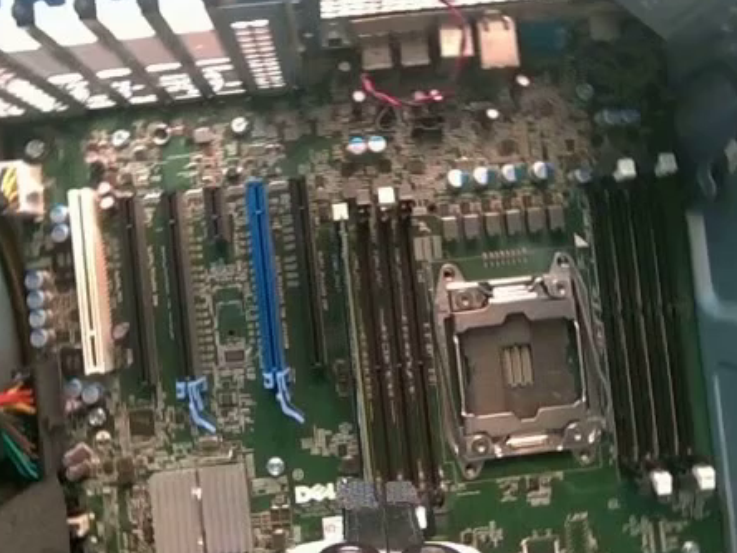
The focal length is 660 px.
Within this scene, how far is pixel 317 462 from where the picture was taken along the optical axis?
0.32 meters

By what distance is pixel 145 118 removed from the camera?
31.3 centimetres

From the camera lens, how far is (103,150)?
312 millimetres

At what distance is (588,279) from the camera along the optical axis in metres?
0.32

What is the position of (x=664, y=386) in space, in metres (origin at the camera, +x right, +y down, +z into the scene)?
(0.143, 0.053, 0.322)

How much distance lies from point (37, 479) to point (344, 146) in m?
0.20

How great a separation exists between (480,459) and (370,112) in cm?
17.5

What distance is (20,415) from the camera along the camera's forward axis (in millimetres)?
282

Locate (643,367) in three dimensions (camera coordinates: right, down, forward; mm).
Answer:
(133, 44, 321)

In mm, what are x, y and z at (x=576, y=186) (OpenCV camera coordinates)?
(102, -44, 323)

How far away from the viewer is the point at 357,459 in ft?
1.04

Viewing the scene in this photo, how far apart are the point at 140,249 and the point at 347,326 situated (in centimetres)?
10.5

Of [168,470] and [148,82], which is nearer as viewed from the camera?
[148,82]

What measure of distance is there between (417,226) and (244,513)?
0.16 meters

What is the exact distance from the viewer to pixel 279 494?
12.44 inches

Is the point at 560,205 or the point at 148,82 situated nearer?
the point at 148,82

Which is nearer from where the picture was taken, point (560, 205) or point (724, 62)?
point (724, 62)

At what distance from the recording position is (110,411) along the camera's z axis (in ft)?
1.02

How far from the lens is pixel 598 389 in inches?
12.67

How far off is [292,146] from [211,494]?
0.17m

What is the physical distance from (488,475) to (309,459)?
8.7cm
